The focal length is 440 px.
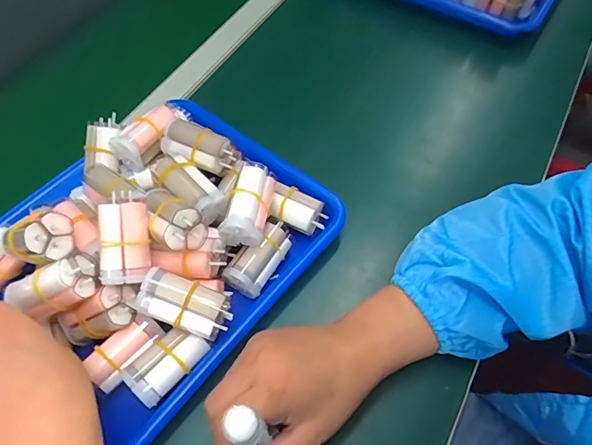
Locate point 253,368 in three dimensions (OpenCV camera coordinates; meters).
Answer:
(-0.028, 0.097, 0.293)

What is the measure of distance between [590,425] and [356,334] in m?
0.16

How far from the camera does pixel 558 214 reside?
0.34m

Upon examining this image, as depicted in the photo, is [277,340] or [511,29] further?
[511,29]

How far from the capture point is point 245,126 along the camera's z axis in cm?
74.2

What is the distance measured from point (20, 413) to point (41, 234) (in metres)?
0.12

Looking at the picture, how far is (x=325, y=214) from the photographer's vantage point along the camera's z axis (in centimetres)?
40.9

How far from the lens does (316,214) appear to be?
403mm

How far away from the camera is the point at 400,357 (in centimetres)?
32.6

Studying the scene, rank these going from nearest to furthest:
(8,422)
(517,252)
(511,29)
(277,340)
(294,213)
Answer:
1. (8,422)
2. (277,340)
3. (517,252)
4. (294,213)
5. (511,29)

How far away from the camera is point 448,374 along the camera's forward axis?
0.36 m

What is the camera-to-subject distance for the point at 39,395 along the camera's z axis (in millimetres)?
256

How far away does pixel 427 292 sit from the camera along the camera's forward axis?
1.101 feet

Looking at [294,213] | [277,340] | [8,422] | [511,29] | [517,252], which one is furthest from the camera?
[511,29]

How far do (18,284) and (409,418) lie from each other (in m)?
0.32

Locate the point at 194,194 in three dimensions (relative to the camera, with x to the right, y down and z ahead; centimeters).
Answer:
(-8.5, -2.4, 36.7)

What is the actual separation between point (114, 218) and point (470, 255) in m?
0.27

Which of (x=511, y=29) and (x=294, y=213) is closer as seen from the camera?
(x=294, y=213)

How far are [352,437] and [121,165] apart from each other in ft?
1.05

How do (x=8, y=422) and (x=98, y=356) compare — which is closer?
(x=8, y=422)

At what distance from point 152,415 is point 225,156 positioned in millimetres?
223

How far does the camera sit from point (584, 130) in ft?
4.27

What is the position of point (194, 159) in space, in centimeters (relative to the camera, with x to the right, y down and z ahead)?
(-9.4, -5.8, 40.5)
